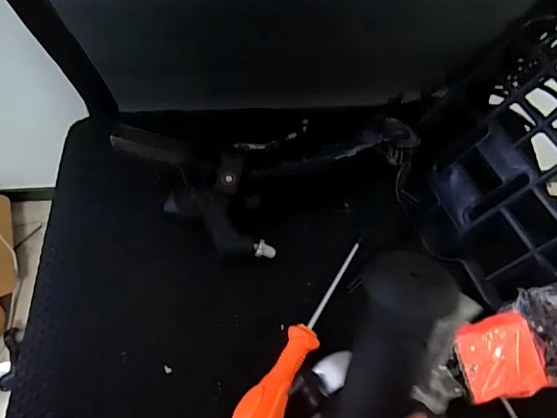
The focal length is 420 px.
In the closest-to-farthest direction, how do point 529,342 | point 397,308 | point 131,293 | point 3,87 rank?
point 397,308 → point 529,342 → point 131,293 → point 3,87

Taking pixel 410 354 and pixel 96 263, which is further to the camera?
pixel 96 263

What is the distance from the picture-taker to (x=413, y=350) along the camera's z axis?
0.18 meters

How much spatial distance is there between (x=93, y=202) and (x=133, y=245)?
0.192 ft

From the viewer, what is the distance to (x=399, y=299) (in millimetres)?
166

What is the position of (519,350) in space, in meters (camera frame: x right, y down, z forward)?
(0.165, 0.098, 0.296)

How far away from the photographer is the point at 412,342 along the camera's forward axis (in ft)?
0.57

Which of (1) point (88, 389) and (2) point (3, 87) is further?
(2) point (3, 87)

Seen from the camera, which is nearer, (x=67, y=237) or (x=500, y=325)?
(x=500, y=325)

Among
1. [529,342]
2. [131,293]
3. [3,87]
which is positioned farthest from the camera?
[3,87]

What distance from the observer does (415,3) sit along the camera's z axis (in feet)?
1.97

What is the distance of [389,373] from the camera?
0.18m

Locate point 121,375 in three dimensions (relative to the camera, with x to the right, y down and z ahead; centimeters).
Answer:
(-12.0, 12.7, 31.5)

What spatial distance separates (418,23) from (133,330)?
21.85 inches

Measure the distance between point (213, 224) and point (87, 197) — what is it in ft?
0.42

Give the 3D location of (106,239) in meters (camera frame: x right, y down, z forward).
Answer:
(-0.149, 0.026, 0.359)

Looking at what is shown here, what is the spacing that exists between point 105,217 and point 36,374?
13.4cm

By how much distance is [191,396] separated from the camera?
12.54 inches

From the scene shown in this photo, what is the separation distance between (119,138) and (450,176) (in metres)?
0.28

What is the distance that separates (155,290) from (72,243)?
0.290 ft

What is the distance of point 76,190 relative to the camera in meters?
0.38

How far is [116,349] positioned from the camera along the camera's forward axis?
323 mm

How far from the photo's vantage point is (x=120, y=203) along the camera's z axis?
37.3cm
